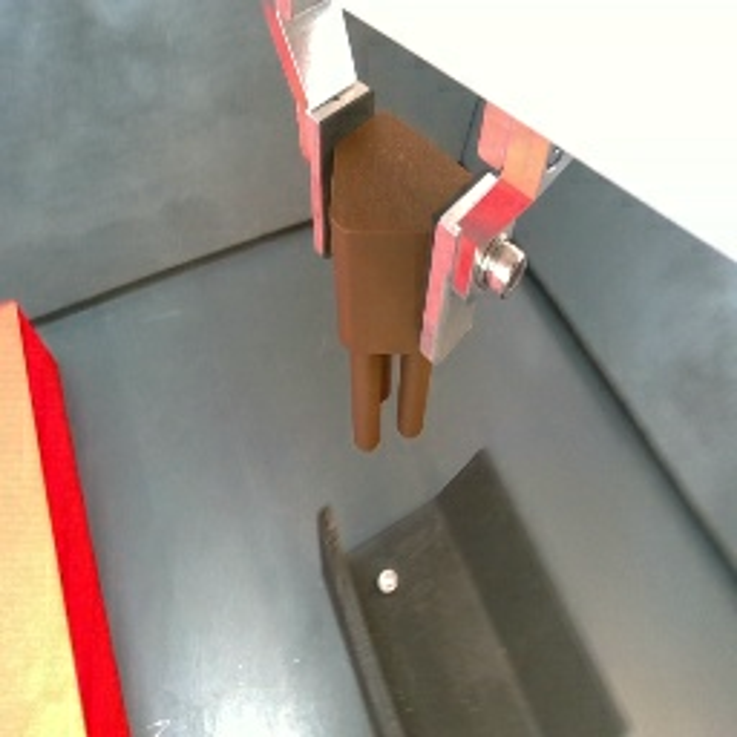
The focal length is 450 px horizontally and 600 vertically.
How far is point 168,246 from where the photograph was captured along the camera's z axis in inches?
13.69

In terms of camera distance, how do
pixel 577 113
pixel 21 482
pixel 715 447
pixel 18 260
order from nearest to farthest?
1. pixel 577 113
2. pixel 21 482
3. pixel 715 447
4. pixel 18 260

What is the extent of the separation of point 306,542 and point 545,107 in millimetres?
236

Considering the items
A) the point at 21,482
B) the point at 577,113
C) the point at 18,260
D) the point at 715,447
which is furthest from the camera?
the point at 18,260

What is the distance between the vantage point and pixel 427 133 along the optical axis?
397mm

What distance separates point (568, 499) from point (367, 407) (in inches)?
7.22

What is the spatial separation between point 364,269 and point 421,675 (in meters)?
0.186

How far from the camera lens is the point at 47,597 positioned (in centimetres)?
20.6

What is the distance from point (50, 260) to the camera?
32.4cm

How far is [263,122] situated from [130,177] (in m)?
0.104

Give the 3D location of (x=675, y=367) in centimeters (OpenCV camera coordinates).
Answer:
(20.9, -0.2, 29.6)

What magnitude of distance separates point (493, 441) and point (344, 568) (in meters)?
0.146

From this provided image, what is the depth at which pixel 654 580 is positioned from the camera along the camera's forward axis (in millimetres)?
271

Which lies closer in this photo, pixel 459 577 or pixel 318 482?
pixel 459 577

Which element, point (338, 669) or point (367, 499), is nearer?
point (338, 669)

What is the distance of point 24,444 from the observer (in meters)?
0.238

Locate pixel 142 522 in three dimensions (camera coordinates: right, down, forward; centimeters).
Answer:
(-13.2, 6.9, 27.3)

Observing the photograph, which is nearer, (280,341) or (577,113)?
(577,113)

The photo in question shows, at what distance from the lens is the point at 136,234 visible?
1.111ft

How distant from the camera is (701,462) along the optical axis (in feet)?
0.923

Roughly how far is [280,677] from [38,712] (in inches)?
4.24

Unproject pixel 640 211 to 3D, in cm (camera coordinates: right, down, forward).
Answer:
(19.9, -8.5, 31.7)

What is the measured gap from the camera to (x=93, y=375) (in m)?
0.315
